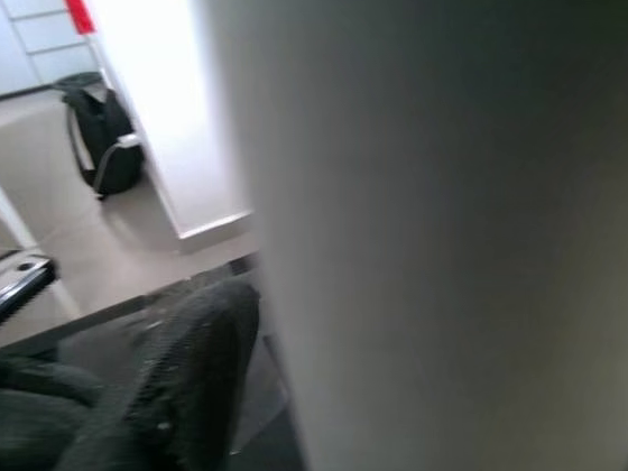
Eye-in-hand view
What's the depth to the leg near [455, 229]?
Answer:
40mm
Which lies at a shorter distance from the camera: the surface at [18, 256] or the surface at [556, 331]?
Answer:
The surface at [556, 331]
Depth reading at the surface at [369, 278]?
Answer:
44mm
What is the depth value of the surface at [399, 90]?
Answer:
36mm
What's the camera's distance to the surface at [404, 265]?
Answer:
43mm
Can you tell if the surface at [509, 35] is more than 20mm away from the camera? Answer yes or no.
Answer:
Yes
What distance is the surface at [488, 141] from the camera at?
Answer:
37mm
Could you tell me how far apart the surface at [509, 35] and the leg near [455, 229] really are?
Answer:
16mm
